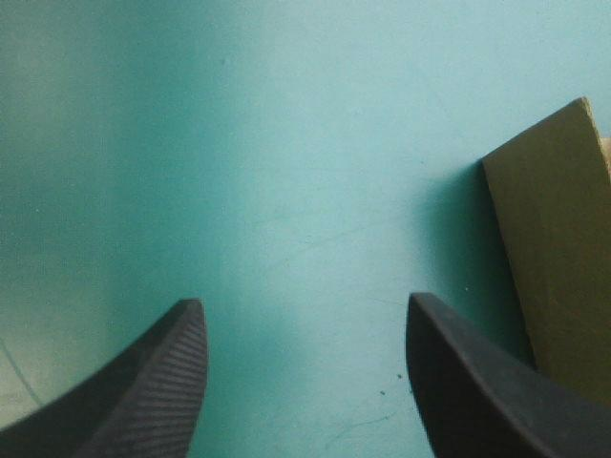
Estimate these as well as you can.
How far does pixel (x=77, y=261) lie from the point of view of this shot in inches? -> 10.1 inches.
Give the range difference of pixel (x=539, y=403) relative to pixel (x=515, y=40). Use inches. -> -10.3 inches.
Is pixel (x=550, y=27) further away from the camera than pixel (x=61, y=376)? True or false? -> True.
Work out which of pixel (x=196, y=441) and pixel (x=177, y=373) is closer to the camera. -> Pixel (x=177, y=373).
